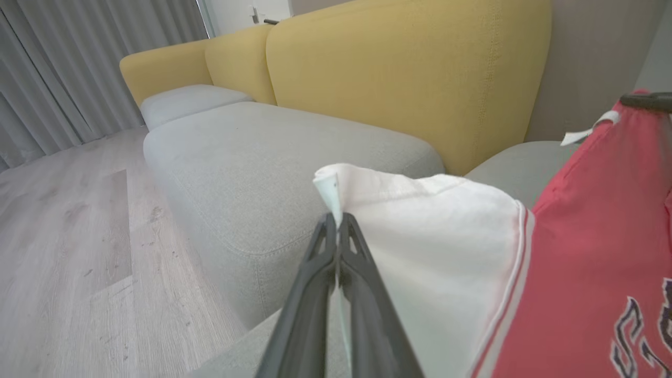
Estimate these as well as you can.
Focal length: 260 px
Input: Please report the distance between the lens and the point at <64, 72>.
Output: about 86.2in
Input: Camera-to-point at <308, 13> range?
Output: about 39.8in
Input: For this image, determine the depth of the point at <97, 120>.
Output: about 97.2in
